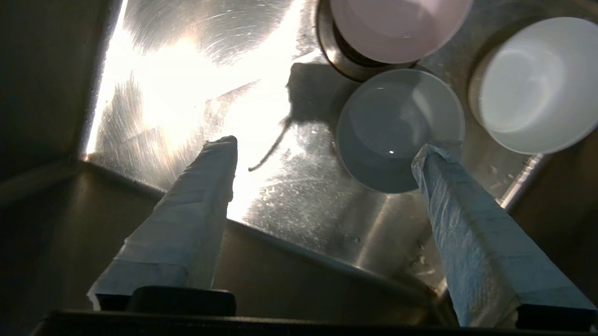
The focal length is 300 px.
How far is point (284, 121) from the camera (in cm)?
32.4
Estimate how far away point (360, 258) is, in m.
0.366
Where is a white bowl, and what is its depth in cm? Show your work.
Position in the image: (538, 87)
Endpoints: (537, 23), (537, 152)
Size in pixels = 152 - 23 = 129 px
Physical size ≈ 12.8 cm
Depth = focal length * physical size / size in pixels = 300 * 12.8 / 129 = 29.8 cm
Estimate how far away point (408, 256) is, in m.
0.366
